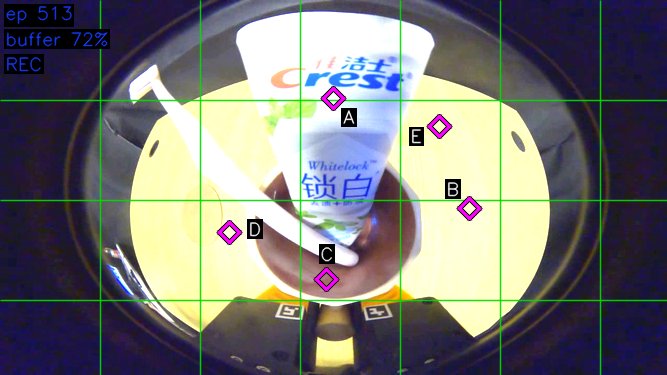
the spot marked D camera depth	6.7 inches.
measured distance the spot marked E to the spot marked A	8.9 inches.
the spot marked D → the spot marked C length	6.0 inches.
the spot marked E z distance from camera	7.4 inches.
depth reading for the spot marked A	1.4 inches.
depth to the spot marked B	6.3 inches.
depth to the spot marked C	3.3 inches.
